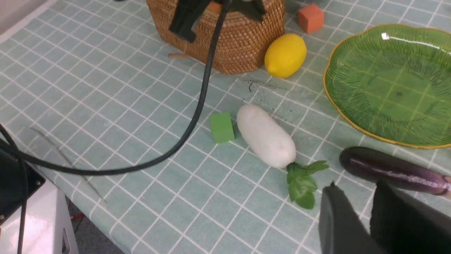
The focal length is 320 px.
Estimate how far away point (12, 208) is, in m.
0.527
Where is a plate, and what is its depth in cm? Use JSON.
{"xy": [387, 79], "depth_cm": 55.7}
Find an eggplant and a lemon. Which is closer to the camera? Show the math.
Eggplant: at (368, 164), depth ≈ 44.1 cm
Lemon: at (285, 55), depth ≈ 54.6 cm
Compare the depths: 44.1 < 54.6
Answer: eggplant
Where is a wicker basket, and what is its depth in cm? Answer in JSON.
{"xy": [248, 36], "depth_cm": 53.6}
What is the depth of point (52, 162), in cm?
56.2
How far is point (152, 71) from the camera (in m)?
0.653
